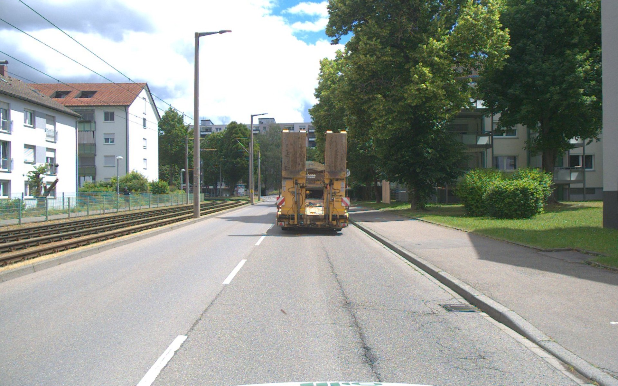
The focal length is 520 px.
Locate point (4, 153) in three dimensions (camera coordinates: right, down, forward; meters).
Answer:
(-23.19, -2.58, 38.92)

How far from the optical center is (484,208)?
84.3ft

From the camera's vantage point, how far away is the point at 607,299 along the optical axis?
675 cm

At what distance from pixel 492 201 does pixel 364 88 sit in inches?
425

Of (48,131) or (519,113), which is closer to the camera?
(519,113)

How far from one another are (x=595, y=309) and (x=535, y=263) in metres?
3.68

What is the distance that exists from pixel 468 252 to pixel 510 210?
11493mm

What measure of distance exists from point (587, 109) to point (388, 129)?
35.3 feet

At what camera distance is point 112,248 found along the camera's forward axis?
1308 cm

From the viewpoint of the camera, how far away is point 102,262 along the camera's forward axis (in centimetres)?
1086

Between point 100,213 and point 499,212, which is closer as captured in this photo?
point 499,212

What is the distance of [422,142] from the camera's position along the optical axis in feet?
98.5

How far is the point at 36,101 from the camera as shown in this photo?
4283cm

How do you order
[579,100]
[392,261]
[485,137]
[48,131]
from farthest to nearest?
[48,131] → [485,137] → [579,100] → [392,261]

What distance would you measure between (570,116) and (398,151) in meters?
9.90

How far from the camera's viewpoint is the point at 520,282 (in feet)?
26.5

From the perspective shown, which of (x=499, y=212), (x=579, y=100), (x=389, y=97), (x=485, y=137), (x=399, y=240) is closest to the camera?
(x=399, y=240)

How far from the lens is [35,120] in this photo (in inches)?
1682

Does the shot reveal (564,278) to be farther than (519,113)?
No

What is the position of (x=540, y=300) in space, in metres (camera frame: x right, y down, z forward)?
(3.01, 1.40, 6.91)

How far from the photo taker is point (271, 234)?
17.9 metres

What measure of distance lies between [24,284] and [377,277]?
588cm

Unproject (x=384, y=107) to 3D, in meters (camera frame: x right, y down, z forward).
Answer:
(3.87, -4.32, 28.44)
